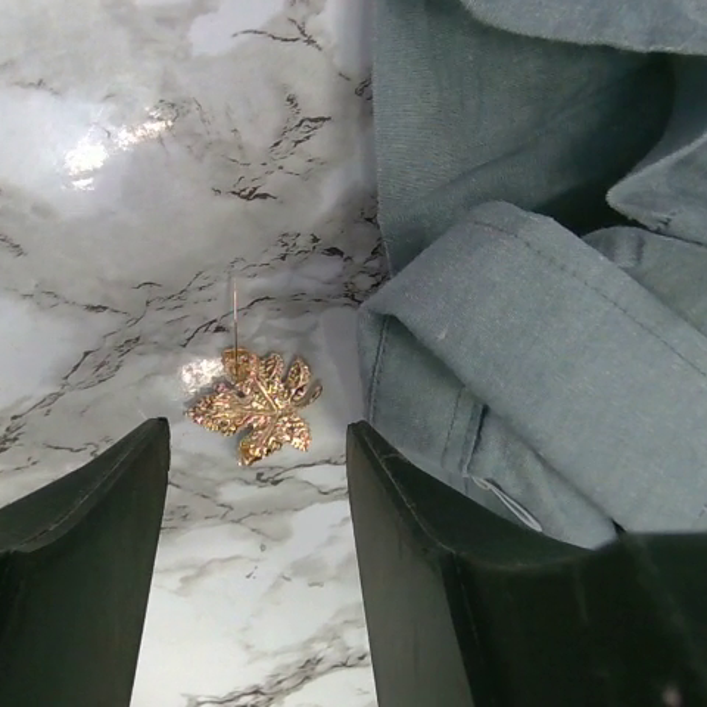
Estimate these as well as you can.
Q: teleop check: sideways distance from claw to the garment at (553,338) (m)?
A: 0.066 to the right
